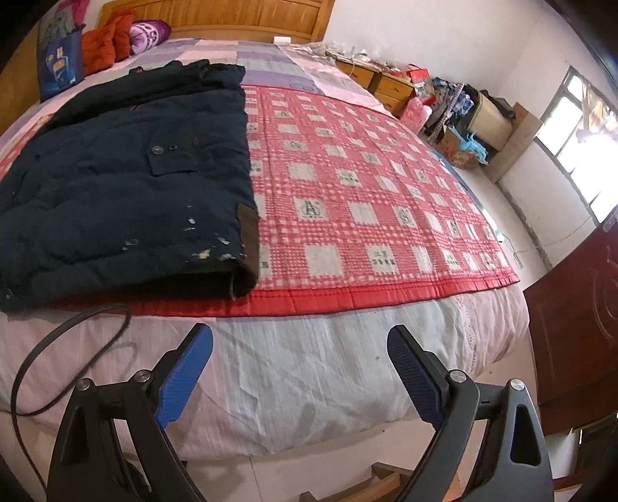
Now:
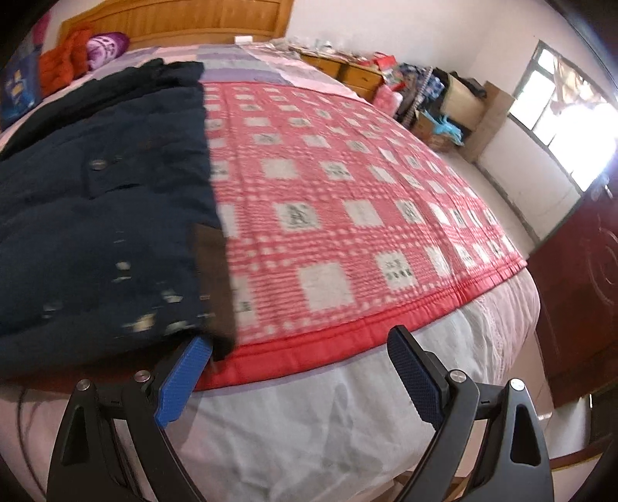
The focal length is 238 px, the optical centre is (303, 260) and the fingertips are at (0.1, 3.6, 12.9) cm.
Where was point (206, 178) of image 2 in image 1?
[247, 173]
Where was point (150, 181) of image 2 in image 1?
[203, 170]
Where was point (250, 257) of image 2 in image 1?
[272, 233]
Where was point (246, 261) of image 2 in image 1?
[268, 235]
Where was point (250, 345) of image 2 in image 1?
[264, 291]
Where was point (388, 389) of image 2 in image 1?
[360, 342]
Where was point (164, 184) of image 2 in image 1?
[215, 174]
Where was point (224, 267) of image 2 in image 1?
[256, 234]
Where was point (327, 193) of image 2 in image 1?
[337, 194]
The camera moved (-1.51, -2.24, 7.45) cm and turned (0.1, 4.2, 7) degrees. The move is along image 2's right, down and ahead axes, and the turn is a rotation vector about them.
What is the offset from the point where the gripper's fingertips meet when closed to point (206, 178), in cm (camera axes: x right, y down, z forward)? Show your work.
Same point in image 1: (247, 173)
Lens distortion: too large to triangulate
Depth by eye ≈ 18.7 cm
Right of the camera ≈ -8.5 cm
Down from the camera ≈ -7.2 cm
From the fingertips = (right, down, depth) - fingertips = (-8.5, -7.2, 18.7) - (0.1, 3.6, 12.9) = (-8.6, -10.8, 5.8) cm
Between the fingers? no
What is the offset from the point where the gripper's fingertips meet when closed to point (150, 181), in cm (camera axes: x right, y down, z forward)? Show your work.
Same point in image 1: (203, 170)
Lens distortion: too large to triangulate
Depth by eye ≈ 17.4 cm
Right of the camera ≈ -13.8 cm
Down from the camera ≈ -7.1 cm
From the fingertips = (right, down, depth) - fingertips = (-13.8, -7.1, 17.4) - (0.1, 3.6, 12.9) = (-13.9, -10.7, 4.5) cm
Between the fingers? no
